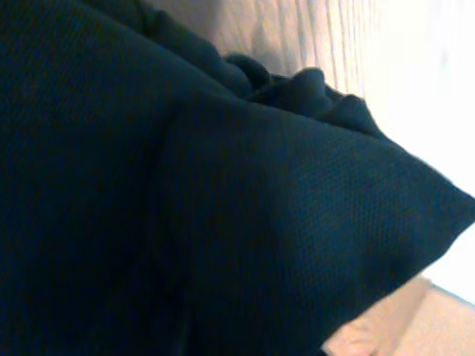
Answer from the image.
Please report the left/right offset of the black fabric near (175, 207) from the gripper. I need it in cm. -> Just about 1.3 cm left.
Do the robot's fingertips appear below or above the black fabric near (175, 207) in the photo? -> In the photo, the robot's fingertips are below the black fabric near (175, 207).
